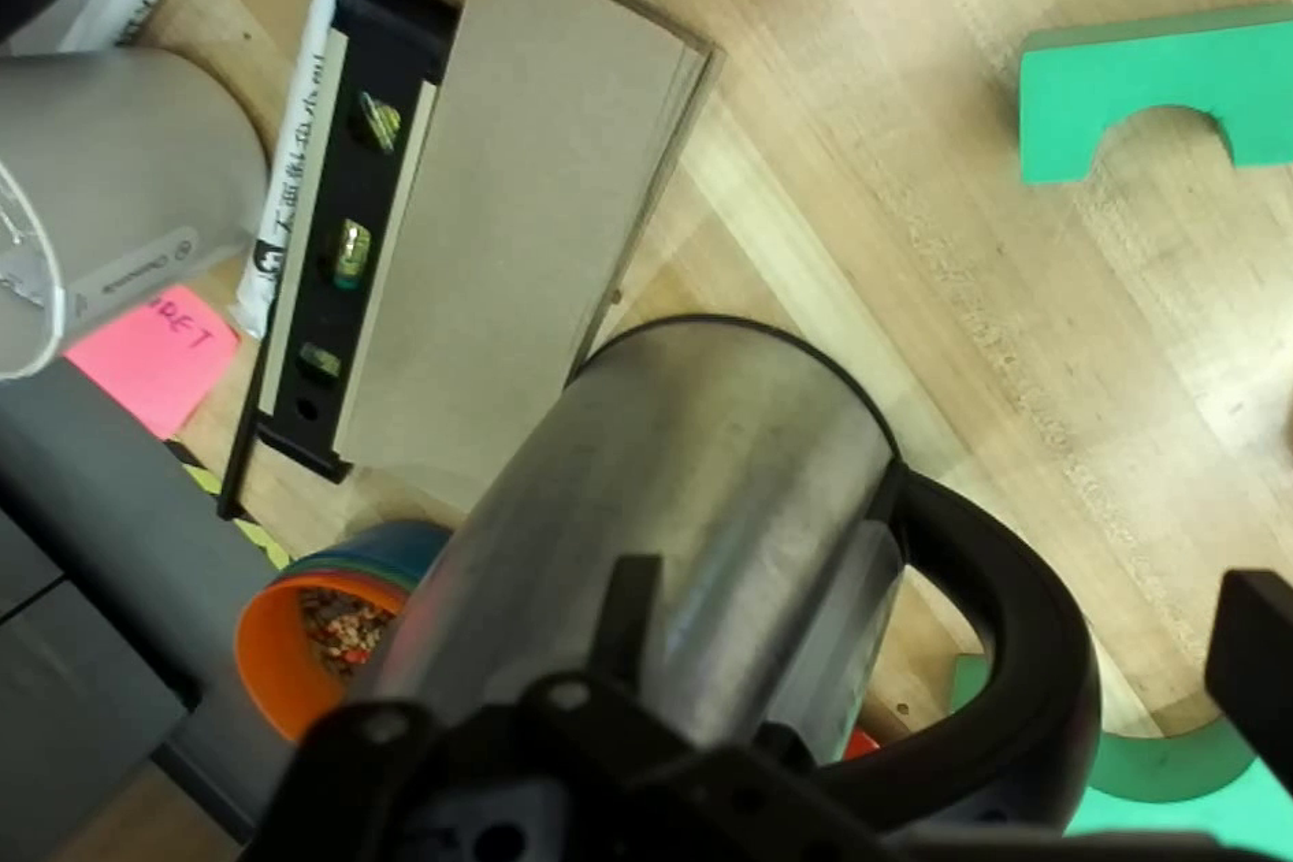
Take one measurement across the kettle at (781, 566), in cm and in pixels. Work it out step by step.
True size ≈ 19.0 cm
Opposite edges: (485, 494), (1089, 642)
Size in pixels = √((1089 - 485)² + (642 - 494)²) = 622 px
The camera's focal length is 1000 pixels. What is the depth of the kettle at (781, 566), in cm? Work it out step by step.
Depth = focal length · true size / size in pixels = 1000 · 19.0 / 622 = 30.5 cm
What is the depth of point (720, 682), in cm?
25.7
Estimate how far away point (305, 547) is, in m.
0.517
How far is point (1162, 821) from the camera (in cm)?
40.8
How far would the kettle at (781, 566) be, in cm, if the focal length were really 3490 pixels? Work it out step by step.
Depth = focal length · true size / size in pixels = 3490 · 19.0 / 622 = 106.6 cm
